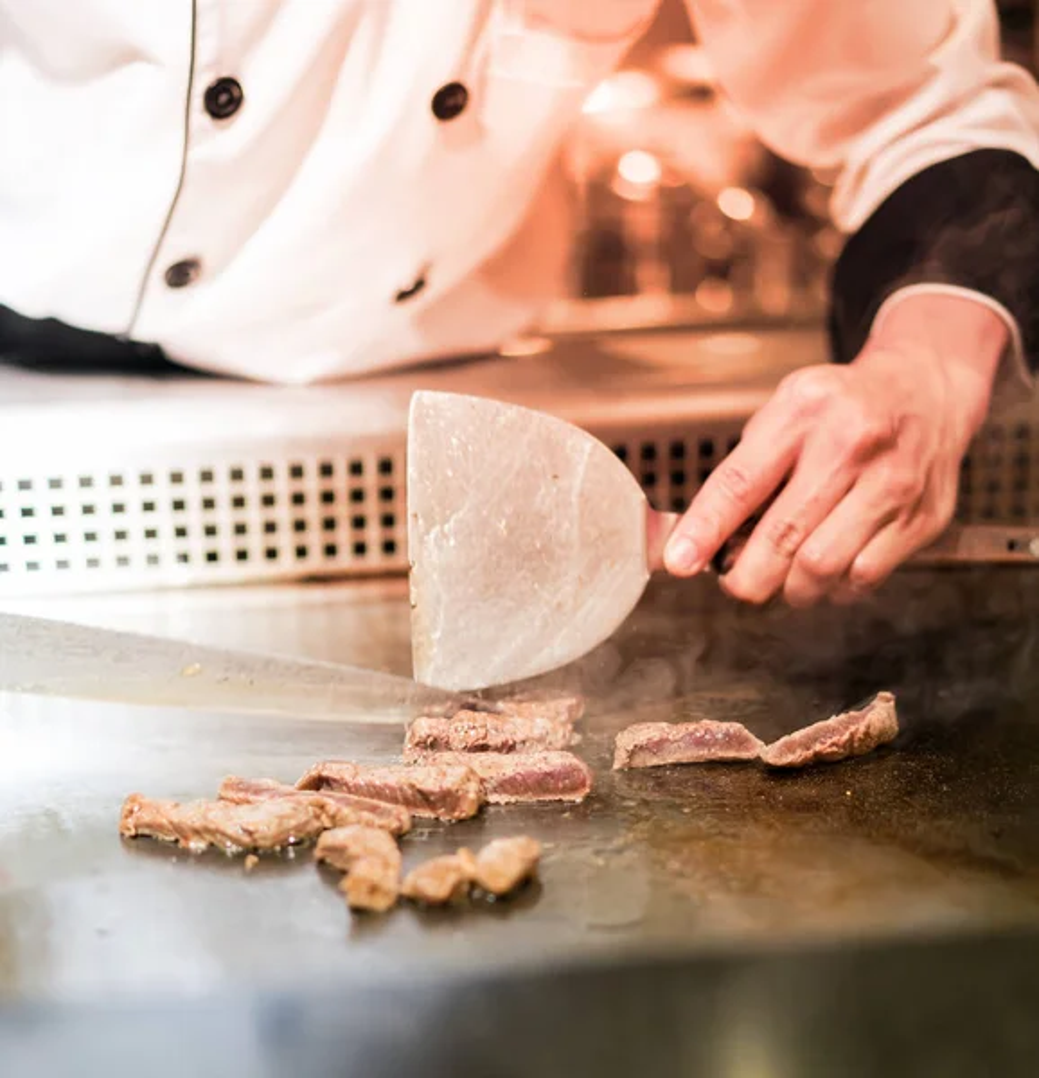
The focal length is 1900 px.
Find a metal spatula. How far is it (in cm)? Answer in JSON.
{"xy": [516, 543], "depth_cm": 70.2}
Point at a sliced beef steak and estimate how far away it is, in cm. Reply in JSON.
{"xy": [222, 823], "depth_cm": 59.6}
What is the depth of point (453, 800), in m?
0.620
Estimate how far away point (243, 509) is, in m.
0.814
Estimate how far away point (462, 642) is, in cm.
70.0
